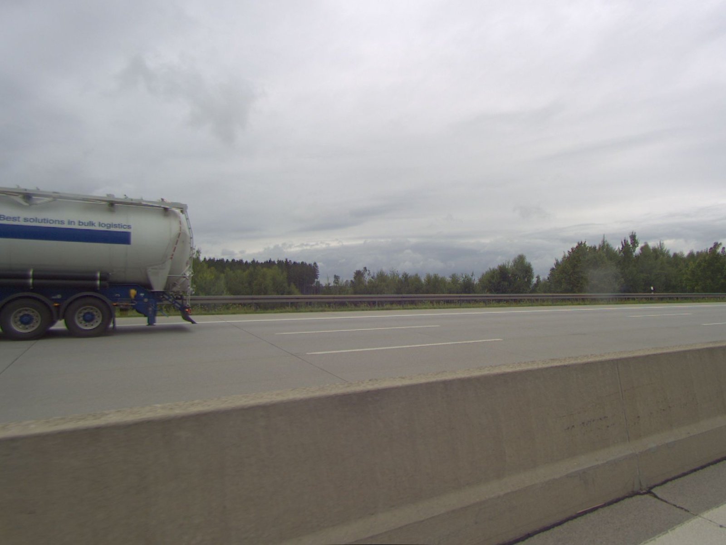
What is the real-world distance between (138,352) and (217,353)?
5.51ft

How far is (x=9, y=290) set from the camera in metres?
11.8

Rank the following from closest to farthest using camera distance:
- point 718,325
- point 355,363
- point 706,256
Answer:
1. point 355,363
2. point 718,325
3. point 706,256

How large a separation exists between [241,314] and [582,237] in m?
38.8

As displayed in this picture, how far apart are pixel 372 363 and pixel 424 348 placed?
2.14 m

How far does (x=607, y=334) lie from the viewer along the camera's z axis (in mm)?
13435

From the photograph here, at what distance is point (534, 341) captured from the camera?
38.7 ft

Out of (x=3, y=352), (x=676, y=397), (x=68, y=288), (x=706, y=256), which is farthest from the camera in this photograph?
(x=706, y=256)

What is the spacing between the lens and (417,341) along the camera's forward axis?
458 inches

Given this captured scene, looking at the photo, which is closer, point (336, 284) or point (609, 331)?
point (609, 331)

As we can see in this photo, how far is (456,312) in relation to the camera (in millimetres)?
20332

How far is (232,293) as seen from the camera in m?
14.5

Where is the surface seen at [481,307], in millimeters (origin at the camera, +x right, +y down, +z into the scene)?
(6180, 1760, 23000)

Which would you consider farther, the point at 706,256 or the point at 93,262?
the point at 706,256

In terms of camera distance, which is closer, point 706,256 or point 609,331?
point 609,331

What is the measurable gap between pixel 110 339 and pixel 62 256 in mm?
2696

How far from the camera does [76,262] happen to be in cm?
1227

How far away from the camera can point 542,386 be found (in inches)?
114

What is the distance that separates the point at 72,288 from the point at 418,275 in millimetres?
67857

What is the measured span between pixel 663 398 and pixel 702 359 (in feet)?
2.61

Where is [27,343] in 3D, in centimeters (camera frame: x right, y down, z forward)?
(-781, 158, 1074)

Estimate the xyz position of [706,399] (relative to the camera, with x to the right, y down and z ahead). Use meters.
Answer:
(3.06, 1.09, 3.85)

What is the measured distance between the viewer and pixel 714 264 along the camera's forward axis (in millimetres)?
50454
